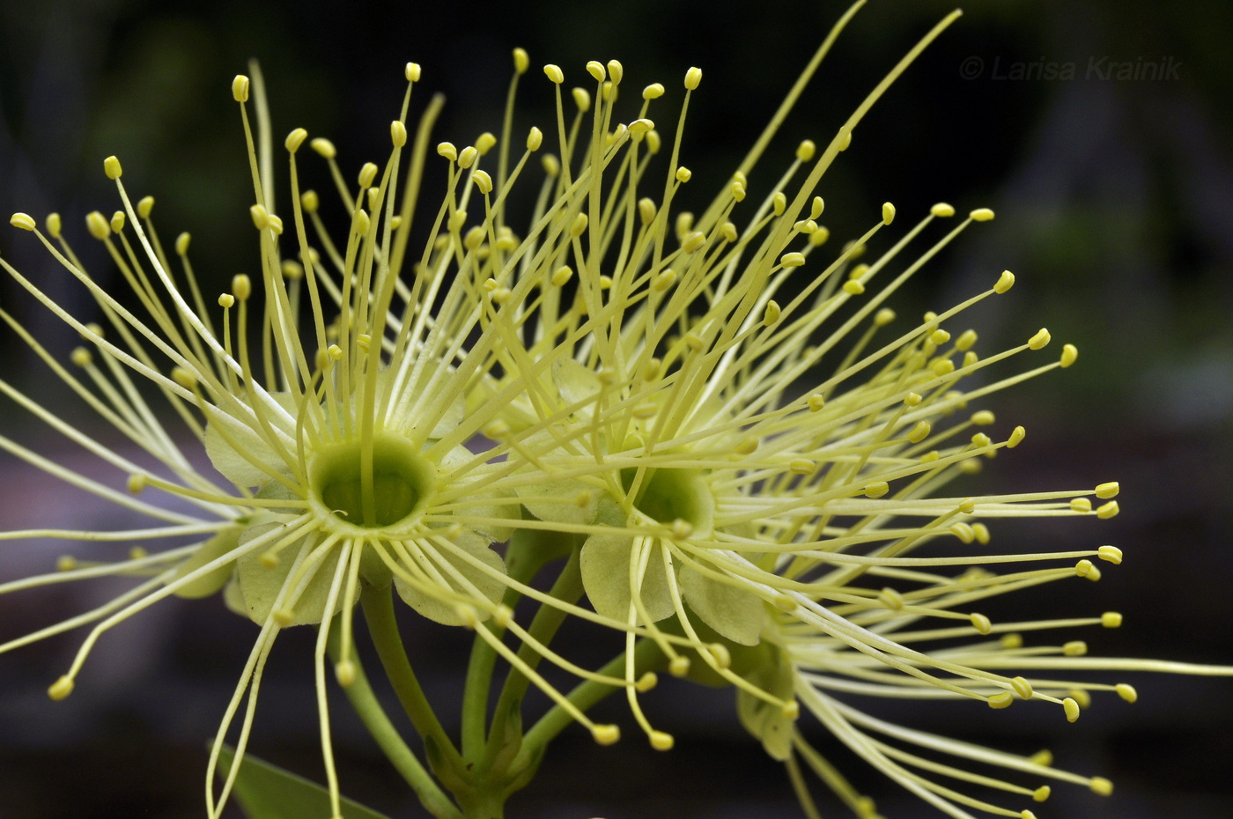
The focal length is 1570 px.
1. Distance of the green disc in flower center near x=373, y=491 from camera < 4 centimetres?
no
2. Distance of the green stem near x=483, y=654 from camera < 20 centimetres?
yes
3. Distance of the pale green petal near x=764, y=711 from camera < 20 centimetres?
yes
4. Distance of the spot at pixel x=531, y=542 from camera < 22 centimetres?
yes
